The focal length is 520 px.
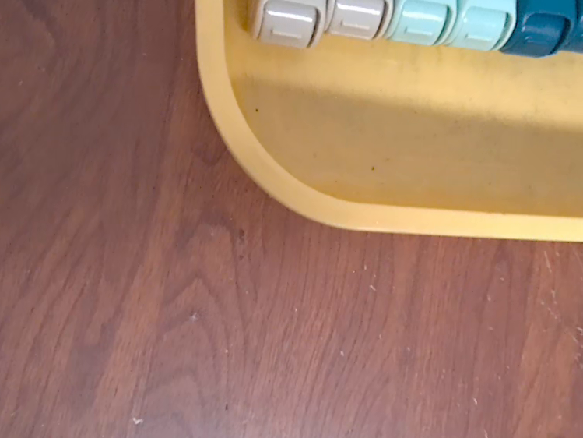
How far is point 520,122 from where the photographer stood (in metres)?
0.25

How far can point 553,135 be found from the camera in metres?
0.25

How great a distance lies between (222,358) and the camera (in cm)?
22.1

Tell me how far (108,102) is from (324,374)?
0.14m

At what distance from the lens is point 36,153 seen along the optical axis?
0.685 ft

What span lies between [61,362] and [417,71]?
7.38 inches

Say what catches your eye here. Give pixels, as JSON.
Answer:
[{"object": "yellow storage box", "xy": [569, 227]}]

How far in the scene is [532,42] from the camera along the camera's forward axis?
0.22m

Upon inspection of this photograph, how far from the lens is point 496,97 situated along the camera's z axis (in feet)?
0.81

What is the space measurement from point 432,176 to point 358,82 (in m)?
0.05

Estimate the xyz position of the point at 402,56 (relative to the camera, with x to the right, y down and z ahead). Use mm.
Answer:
(52, -71, 236)

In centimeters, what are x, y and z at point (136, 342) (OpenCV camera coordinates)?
(-6.0, 4.5, 21.4)

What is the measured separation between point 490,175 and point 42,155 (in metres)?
0.19

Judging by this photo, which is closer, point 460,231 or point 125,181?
point 460,231

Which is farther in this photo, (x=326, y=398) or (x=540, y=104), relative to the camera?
(x=540, y=104)

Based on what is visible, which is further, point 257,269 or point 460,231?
point 257,269

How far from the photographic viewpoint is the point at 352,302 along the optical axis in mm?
233

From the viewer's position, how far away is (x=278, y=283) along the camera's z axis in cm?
22.6
